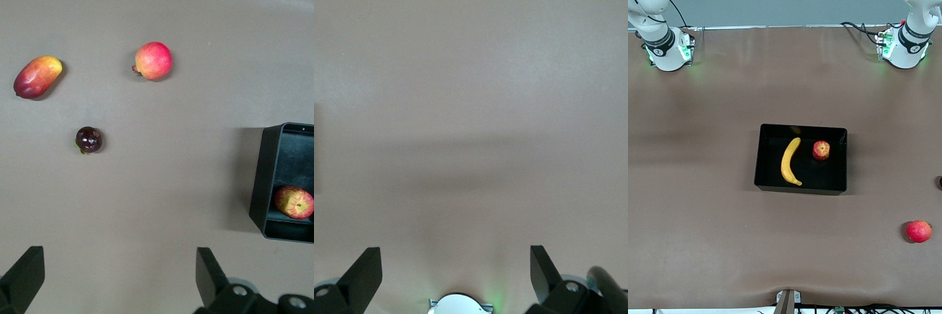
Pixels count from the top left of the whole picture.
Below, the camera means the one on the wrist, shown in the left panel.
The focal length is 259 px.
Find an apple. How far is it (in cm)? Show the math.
Location: (294, 202)
Opposite edges: (289, 216), (300, 188)
Apparent span = √((300 − 289)² + (216 − 188)²) = 30 px
Physical span ≈ 6.6 cm
Depth = focal length × physical span / apparent span = 259 × 6.6 / 30 = 57.0 cm
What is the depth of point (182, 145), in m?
0.618
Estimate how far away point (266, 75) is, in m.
0.587
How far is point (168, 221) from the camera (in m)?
0.646
